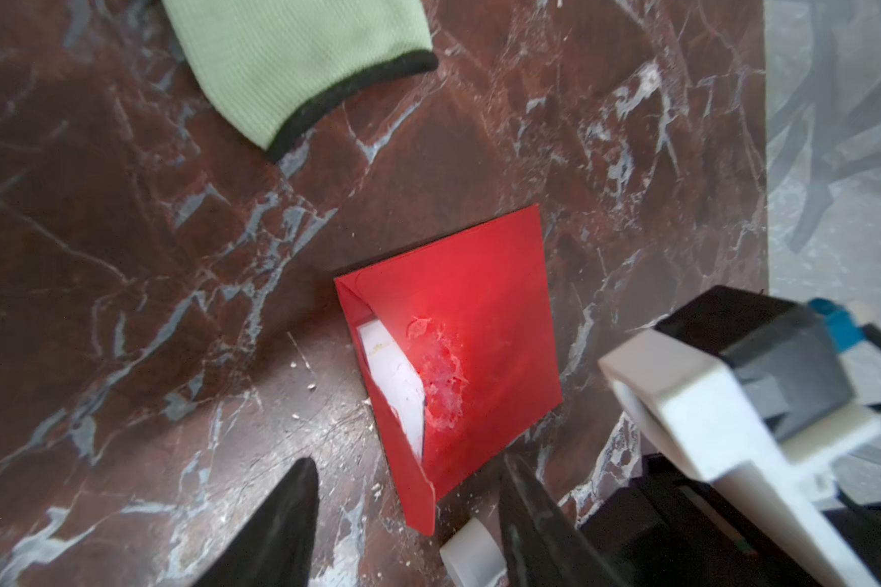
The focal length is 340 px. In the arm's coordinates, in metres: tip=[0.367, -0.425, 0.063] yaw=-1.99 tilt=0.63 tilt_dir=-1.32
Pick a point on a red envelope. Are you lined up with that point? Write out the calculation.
Red envelope: pixel (456, 297)
Going straight down, the gripper lands at: (350, 407)
Gap right in the image ≈ 0.051 m
Gap up in the image ≈ 0.038 m
Image right, in the arm's axes = (cos(yaw), sin(yaw)) = (cos(-1.99), sin(-1.99)) = (-0.407, -0.913)
Image up, in the arm's axes = (-sin(yaw), cos(yaw)) = (0.913, -0.407)
Move = gap right · image right + gap up · image up = 0.051 · (-0.407, -0.913) + 0.038 · (0.913, -0.407) = (0.014, -0.062) m
Target = tip + move = (0.367, -0.425) + (0.014, -0.062) = (0.381, -0.487) m
Length of the move = √(0.014² + (-0.062)²) = 0.064 m
Lined up (within 0.02 m)? 0.064 ≥ 0.02, so no
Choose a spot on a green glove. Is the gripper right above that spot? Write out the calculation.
Green glove: pixel (287, 45)
Going straight down, the gripper lands at: (350, 407)
Gap right in the image ≈ -0.022 m
Gap up in the image ≈ 0.117 m
Image right, in the arm's axes = (cos(yaw), sin(yaw)) = (cos(-1.99), sin(-1.99)) = (-0.407, -0.913)
Image up, in the arm's axes = (-sin(yaw), cos(yaw)) = (0.913, -0.407)
Move = gap right · image right + gap up · image up = -0.022 · (-0.407, -0.913) + 0.117 · (0.913, -0.407) = (0.116, -0.028) m
Target = tip + move = (0.367, -0.425) + (0.116, -0.028) = (0.483, -0.453) m
Length of the move = √(0.116² + (-0.028)²) = 0.119 m
Lined up (within 0.02 m)? 0.119 ≥ 0.02, so no
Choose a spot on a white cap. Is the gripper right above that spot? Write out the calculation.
White cap: pixel (473, 558)
Going straight down, the gripper lands at: (350, 407)
Gap right in the image ≈ 0.052 m
Gap up in the image ≈ -0.073 m
Image right, in the arm's axes = (cos(yaw), sin(yaw)) = (cos(-1.99), sin(-1.99)) = (-0.407, -0.913)
Image up, in the arm's axes = (-sin(yaw), cos(yaw)) = (0.913, -0.407)
Move = gap right · image right + gap up · image up = 0.052 · (-0.407, -0.913) + (-0.073) · (0.913, -0.407) = (-0.088, -0.018) m
Target = tip + move = (0.367, -0.425) + (-0.088, -0.018) = (0.279, -0.443) m
Length of the move = √((-0.088)² + (-0.018)²) = 0.090 m
Lined up (within 0.02 m)? 0.090 ≥ 0.02, so no
